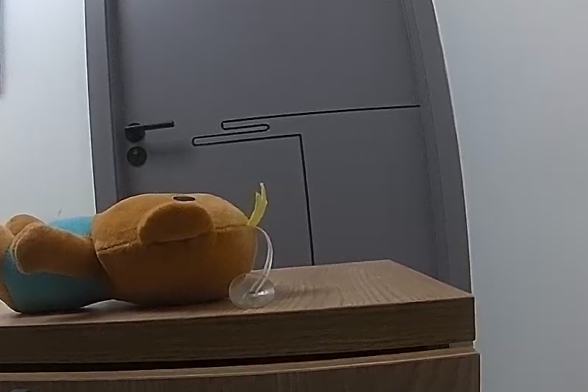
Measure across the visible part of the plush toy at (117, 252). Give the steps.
Actual span ≈ 6.1 cm
Endpoints: (114, 205), (120, 299)
Apparent span = √((120 - 114)² + (299 - 205)²) = 94 px
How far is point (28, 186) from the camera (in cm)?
138.7
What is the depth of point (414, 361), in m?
0.260
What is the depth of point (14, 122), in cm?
138.1
